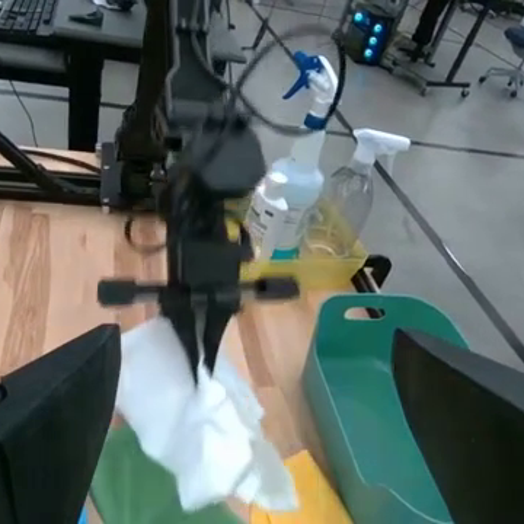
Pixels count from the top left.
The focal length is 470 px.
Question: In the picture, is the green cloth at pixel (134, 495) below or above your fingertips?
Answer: The green cloth at pixel (134, 495) appears below the fingertips in the picture.

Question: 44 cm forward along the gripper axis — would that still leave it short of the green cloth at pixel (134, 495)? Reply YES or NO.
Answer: NO

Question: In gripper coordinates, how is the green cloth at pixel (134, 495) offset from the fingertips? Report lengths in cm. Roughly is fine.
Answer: You'd move 9 cm to the left, 33 cm down and 27 cm forward.

